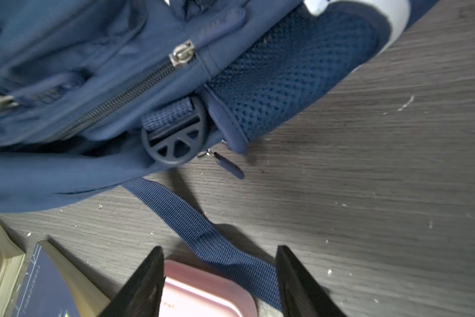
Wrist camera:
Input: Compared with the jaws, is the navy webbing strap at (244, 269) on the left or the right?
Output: right
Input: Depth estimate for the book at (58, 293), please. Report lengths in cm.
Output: 18.7 centimetres
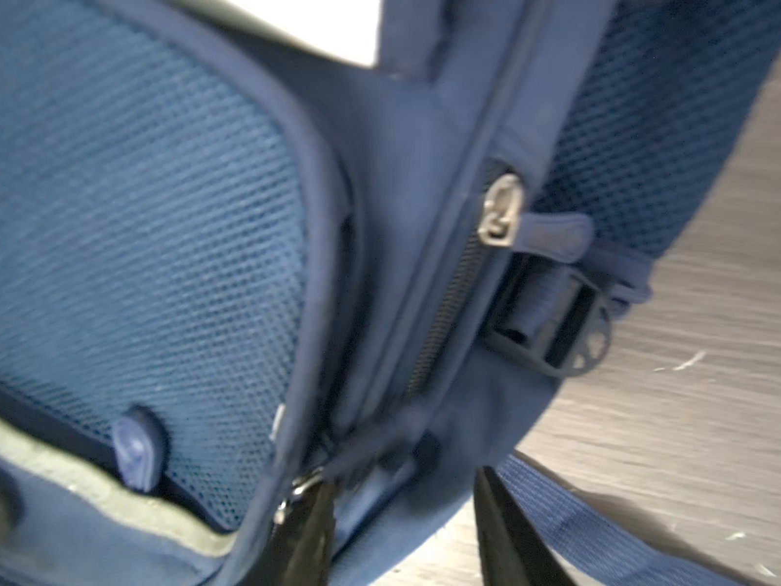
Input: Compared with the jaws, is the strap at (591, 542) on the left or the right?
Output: right
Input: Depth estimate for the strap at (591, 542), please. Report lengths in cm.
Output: 14.0 centimetres
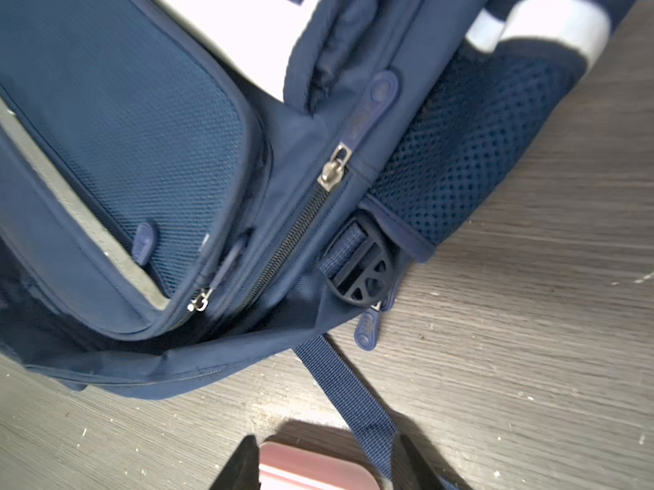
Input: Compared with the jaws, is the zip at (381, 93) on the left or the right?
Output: right
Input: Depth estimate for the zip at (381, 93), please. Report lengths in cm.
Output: 11.3 centimetres
